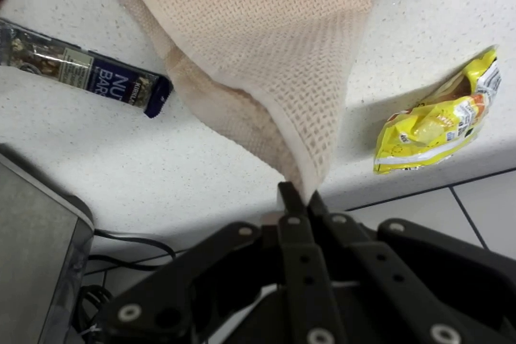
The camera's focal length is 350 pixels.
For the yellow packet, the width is 64 millimeters.
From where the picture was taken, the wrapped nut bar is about 306 millimeters away.
